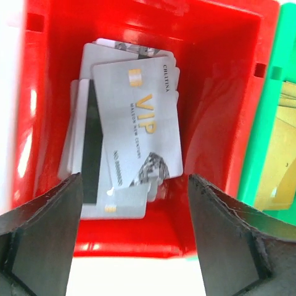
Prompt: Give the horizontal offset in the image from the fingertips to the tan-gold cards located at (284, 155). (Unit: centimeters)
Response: right: 13.0 cm

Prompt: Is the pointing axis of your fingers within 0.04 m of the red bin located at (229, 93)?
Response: no

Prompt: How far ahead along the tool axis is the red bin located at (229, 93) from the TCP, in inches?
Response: about 1.6 in

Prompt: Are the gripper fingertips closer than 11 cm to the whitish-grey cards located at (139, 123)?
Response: yes

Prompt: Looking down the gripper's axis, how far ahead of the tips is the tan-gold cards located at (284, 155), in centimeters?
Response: about 6.1 cm

